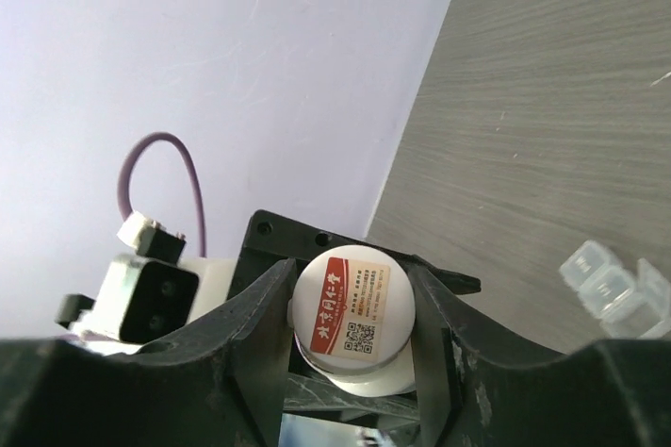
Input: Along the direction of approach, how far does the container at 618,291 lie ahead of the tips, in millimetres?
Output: 77 mm
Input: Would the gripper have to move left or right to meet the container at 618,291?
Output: right
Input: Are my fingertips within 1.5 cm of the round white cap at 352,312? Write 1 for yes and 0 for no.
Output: 0
